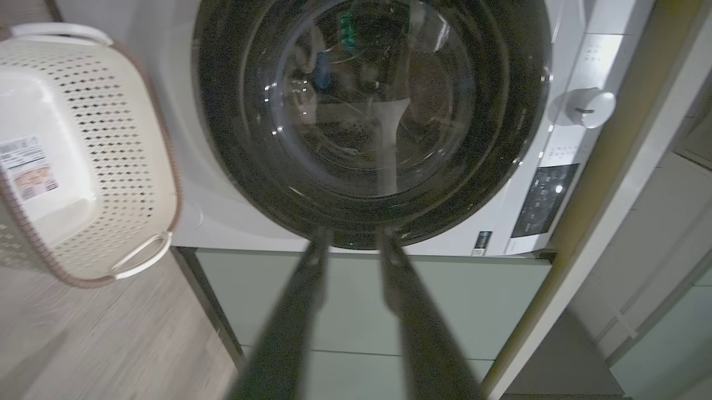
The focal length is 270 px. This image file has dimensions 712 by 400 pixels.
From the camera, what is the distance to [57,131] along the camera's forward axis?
1.307 feet

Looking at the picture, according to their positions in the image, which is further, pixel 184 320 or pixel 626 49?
pixel 184 320

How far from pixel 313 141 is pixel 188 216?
0.33m

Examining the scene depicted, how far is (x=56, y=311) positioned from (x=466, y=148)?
0.71 meters

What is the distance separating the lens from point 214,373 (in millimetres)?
961

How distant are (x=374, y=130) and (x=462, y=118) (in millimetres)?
141

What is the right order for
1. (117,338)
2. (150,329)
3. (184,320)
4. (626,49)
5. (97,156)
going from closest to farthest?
(626,49)
(97,156)
(117,338)
(150,329)
(184,320)

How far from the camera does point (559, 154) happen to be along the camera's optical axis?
16.47 inches

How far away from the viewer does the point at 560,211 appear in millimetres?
483

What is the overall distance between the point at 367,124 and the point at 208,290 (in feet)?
2.14

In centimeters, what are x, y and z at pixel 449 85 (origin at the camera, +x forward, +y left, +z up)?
(40.0, -14.3, 16.4)

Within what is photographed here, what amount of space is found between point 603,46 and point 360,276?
22.94 inches

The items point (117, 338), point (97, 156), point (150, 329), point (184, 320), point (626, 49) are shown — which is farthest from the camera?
point (184, 320)

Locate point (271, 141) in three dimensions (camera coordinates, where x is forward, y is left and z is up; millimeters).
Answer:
(431, 131, 85)

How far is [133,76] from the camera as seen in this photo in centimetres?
39.4

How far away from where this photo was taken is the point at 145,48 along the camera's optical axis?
1.260ft

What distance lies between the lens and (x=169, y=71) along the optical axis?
40.1 centimetres

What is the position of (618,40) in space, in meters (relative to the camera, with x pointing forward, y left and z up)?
(0.323, -0.339, 0.199)

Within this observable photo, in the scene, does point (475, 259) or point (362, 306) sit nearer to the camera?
point (475, 259)

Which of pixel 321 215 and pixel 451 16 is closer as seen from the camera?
pixel 451 16

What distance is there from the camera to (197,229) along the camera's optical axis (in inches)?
23.60

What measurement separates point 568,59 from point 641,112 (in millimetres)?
121

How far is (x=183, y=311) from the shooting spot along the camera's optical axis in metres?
0.78
